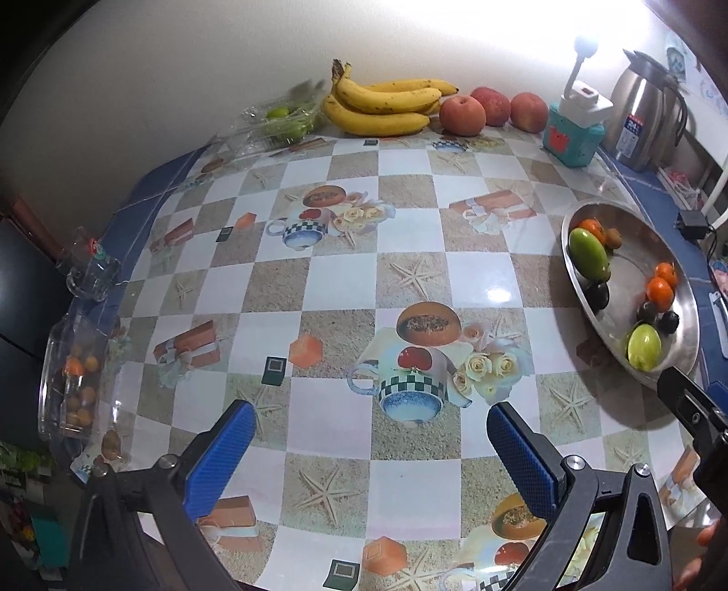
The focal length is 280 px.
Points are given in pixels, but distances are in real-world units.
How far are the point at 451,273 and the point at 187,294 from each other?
11.48 inches

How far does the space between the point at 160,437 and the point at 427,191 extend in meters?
0.399

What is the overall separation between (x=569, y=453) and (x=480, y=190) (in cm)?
29.2

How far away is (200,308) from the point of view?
26.7 cm

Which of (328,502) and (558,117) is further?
(558,117)

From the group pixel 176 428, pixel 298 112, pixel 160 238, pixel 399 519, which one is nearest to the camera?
pixel 399 519

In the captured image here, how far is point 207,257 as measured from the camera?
29.9 cm

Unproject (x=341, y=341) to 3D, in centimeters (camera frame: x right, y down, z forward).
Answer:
(-2.3, 1.8, 23.1)

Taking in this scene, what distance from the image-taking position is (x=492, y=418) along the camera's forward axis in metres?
0.102

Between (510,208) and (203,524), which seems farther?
(510,208)

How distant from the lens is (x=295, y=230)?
29.3 cm

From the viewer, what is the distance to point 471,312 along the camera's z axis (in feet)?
0.748

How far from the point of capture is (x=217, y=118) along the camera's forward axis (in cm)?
42.5

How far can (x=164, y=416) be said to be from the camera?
0.712ft

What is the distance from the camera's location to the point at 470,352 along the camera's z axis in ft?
0.702

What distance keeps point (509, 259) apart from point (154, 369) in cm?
39.3

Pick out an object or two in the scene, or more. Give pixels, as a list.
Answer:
- round steel tray (683,291)
- glass (91,273)

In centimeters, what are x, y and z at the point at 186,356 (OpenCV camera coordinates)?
(-18.8, 3.8, 24.2)
